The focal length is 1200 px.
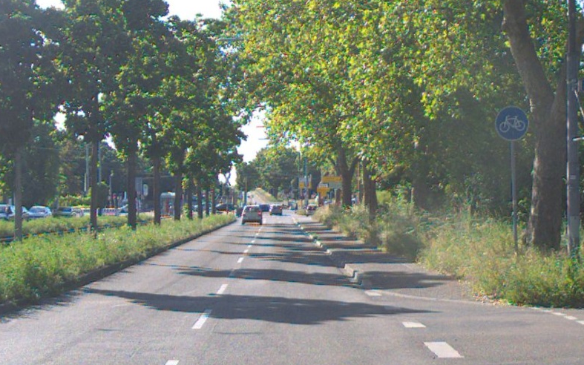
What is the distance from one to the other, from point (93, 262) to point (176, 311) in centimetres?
910

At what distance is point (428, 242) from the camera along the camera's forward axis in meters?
29.6

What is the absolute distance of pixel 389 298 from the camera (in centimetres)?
1965

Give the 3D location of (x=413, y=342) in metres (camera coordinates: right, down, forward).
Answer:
(1.30, 1.64, 12.84)

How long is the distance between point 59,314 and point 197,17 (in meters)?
29.8

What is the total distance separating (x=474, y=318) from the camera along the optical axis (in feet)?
50.9

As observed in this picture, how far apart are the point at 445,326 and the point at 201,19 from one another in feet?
106

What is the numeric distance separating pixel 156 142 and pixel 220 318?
38.5m

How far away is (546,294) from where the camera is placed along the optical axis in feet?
59.5

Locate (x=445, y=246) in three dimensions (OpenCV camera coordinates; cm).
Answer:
(347, 138, 2705)

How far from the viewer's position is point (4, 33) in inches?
897

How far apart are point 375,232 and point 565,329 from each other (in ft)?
95.7

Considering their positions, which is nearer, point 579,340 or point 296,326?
point 579,340

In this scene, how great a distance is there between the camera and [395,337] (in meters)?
13.3

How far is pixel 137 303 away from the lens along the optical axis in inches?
725

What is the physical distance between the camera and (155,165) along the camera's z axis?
2124 inches

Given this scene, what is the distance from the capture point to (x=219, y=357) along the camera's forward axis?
11.9 m

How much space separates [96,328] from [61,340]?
1.33 m

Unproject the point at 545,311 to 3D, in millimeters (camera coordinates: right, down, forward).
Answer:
(3462, 1684, 16298)
